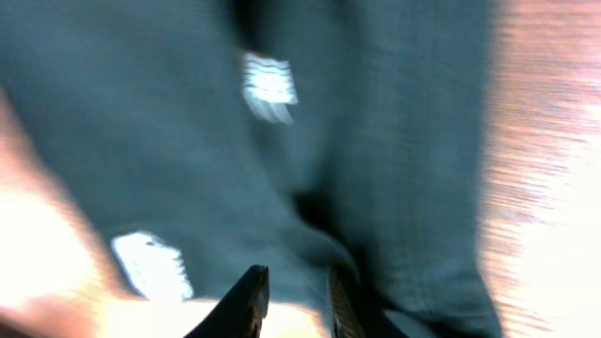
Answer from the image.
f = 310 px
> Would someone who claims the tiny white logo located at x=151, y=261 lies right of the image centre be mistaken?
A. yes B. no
A.
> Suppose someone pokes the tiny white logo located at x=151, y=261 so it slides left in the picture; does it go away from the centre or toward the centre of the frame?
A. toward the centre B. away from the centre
B.
